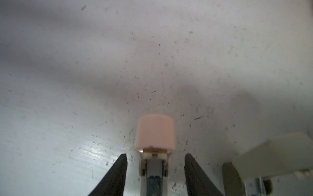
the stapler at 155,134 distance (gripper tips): 5 centimetres.
